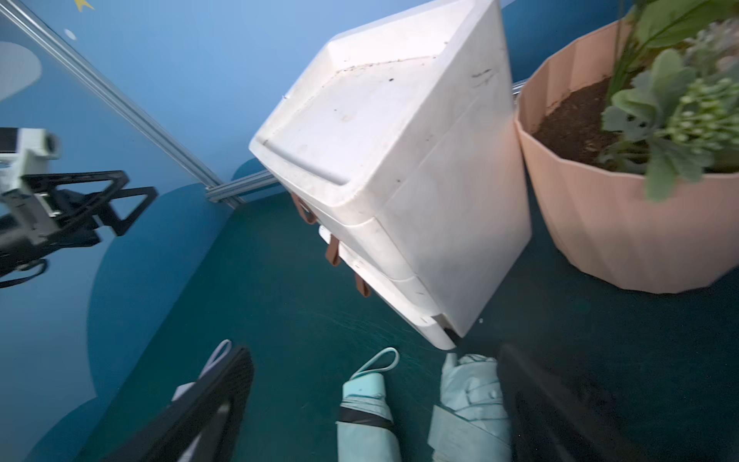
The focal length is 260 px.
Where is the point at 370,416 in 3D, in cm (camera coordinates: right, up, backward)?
(0.2, -20.4, -29.0)

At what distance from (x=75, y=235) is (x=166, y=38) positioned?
440mm

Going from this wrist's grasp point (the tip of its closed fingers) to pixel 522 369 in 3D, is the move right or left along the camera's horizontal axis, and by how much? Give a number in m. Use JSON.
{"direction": "right", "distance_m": 0.049}

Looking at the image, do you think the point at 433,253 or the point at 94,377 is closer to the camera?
the point at 433,253

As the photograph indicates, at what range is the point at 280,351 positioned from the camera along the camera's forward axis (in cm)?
44.2

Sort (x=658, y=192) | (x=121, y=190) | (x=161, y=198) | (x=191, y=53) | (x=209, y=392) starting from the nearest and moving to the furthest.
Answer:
(x=209, y=392)
(x=658, y=192)
(x=121, y=190)
(x=191, y=53)
(x=161, y=198)

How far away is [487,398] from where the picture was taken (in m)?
0.237

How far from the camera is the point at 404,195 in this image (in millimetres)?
172

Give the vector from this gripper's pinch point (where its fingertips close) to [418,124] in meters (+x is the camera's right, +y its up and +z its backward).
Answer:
(0.030, 0.106, -0.064)

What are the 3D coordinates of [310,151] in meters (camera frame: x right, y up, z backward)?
(-0.052, 0.059, -0.232)

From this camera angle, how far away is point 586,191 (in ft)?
0.616

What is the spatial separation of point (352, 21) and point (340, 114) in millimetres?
298

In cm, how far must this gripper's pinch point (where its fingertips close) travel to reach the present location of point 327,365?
33.0

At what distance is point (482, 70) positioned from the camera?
0.180 metres

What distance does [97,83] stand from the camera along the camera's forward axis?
63.4 centimetres

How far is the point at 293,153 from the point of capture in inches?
9.75

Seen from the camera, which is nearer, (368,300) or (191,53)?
(368,300)

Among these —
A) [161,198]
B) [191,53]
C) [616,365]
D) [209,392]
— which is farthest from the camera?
[161,198]

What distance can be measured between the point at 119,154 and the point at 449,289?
0.882 metres

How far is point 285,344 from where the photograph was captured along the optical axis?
0.444 m

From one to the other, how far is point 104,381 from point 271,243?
1.606ft

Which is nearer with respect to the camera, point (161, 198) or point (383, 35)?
point (383, 35)

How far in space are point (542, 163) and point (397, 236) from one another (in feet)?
0.439

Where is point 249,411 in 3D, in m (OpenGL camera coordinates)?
(-0.184, -0.275, -0.400)

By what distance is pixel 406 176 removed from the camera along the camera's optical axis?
168 mm

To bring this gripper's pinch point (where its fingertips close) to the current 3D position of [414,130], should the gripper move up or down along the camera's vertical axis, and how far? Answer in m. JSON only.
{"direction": "up", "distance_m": 0.103}

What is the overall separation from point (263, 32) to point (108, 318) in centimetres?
71.9
